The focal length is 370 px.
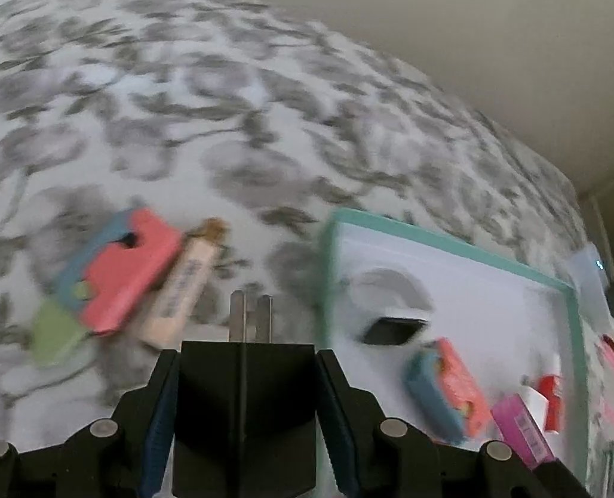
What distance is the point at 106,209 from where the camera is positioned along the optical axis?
20.0cm

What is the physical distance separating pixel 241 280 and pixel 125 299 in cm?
7.1

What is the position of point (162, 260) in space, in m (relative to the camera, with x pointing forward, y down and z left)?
(0.181, 0.006, 0.076)

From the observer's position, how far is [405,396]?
0.217 metres

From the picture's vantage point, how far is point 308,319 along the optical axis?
220 millimetres

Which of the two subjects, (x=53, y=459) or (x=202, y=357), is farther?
(x=202, y=357)

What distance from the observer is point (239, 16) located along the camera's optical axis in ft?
1.146

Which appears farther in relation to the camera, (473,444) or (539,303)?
(539,303)

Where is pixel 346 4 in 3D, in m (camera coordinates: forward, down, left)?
(0.403, -0.319, -0.066)

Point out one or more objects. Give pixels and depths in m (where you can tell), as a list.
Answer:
- teal-rimmed white tray [574,332]
- black plug adapter [245,422]: 0.088 m

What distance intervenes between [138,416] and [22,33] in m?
0.394

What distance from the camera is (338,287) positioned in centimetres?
22.8

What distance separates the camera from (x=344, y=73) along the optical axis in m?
0.356

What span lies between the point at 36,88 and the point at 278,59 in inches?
8.88

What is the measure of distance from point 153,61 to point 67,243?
0.605 ft

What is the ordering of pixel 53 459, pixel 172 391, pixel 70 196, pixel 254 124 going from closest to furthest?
pixel 53 459 → pixel 172 391 → pixel 70 196 → pixel 254 124

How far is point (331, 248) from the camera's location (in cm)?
21.3

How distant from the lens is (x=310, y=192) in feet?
0.860
